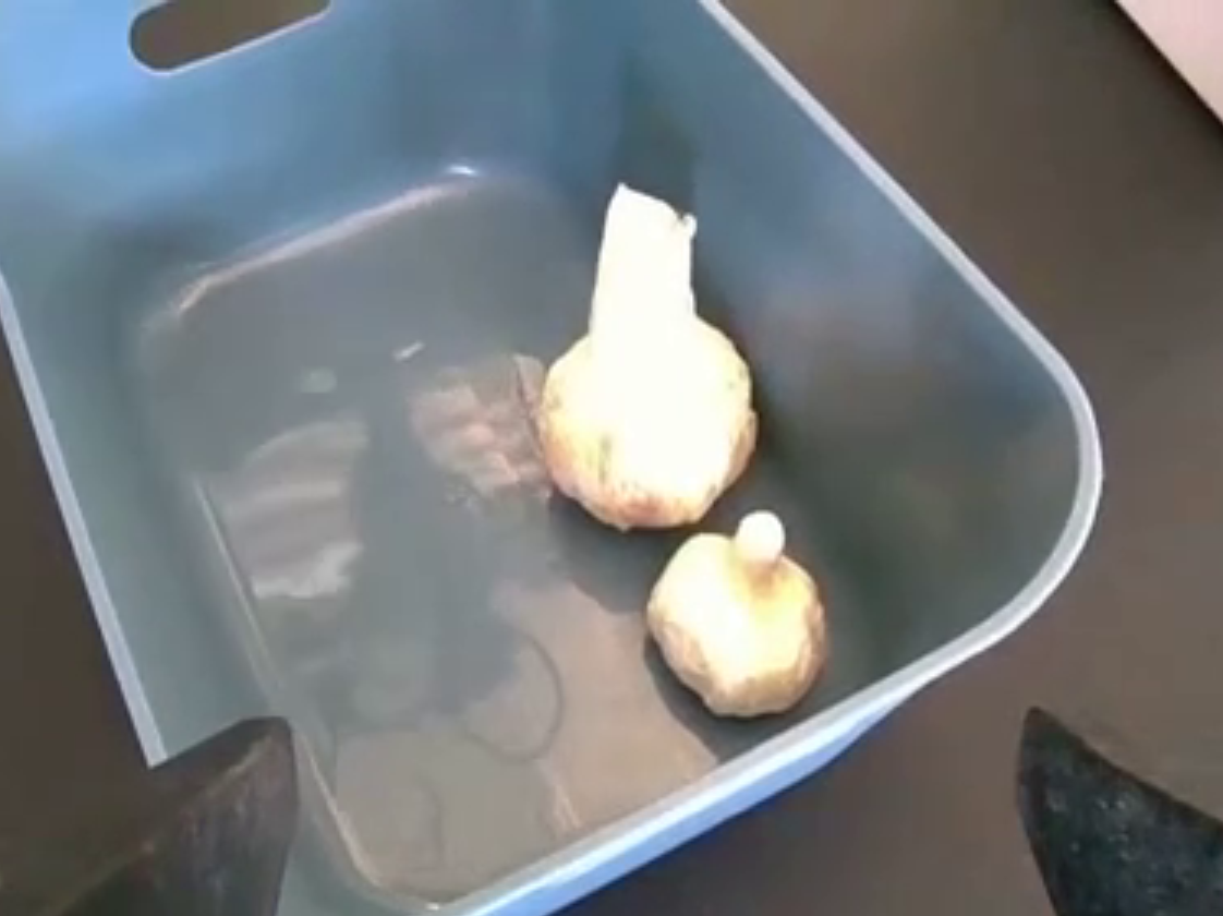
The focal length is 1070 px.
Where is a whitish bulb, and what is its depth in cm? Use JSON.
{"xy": [737, 626], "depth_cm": 19.4}
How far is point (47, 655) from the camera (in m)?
0.23
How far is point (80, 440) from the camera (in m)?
0.20
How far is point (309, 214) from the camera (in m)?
0.27
